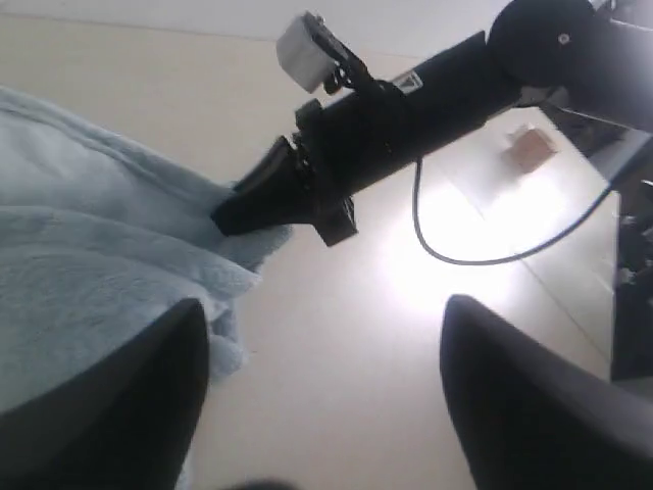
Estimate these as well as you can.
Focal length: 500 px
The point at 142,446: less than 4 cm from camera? No
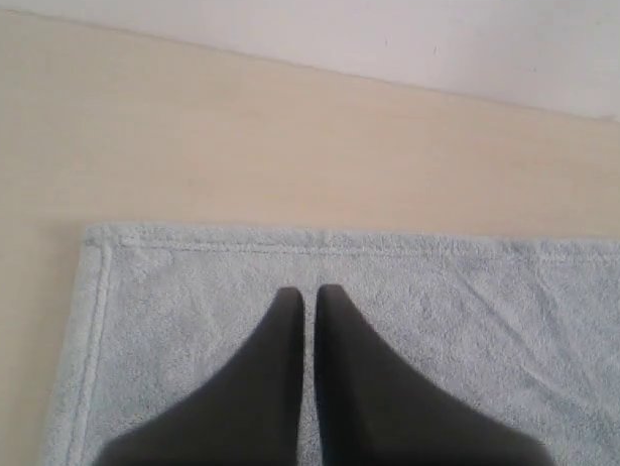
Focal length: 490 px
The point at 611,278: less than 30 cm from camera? No
